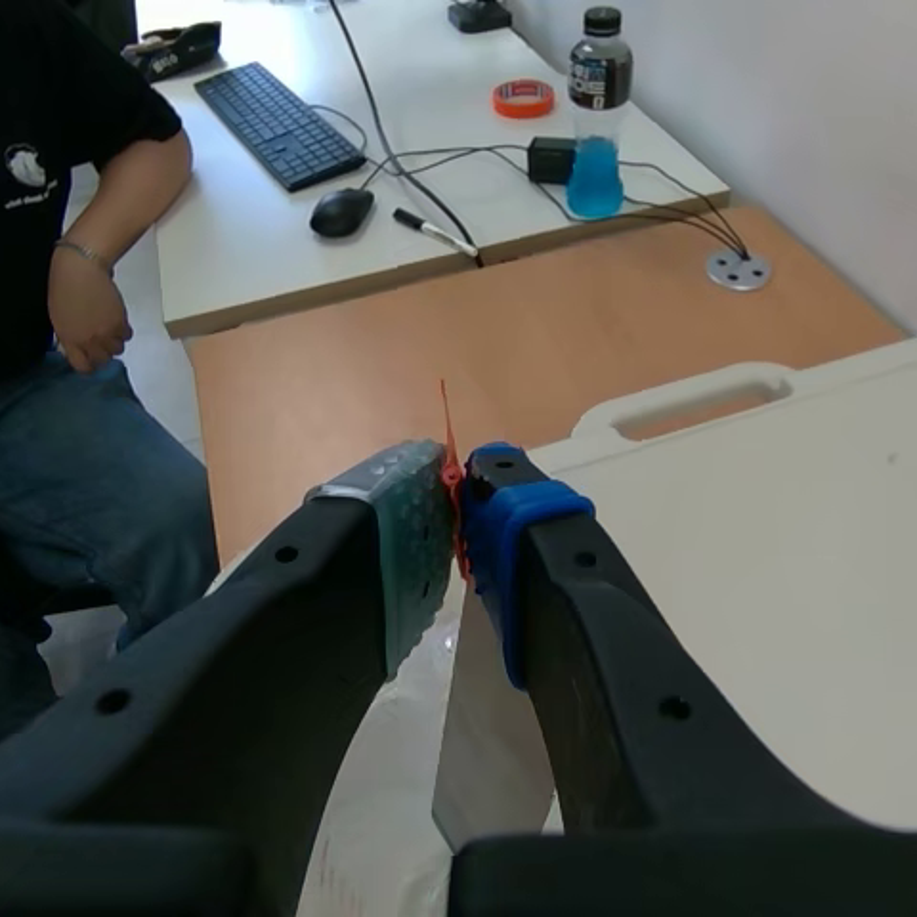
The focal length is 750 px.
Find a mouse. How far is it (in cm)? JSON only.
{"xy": [342, 211], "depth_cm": 89.4}
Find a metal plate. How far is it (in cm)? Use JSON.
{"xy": [742, 276], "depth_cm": 84.1}
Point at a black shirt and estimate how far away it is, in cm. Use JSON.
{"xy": [20, 96], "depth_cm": 76.2}
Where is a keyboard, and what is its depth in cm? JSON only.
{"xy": [297, 144], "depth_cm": 102.5}
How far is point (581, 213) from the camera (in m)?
0.91
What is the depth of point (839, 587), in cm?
32.4
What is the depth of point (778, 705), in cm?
29.0
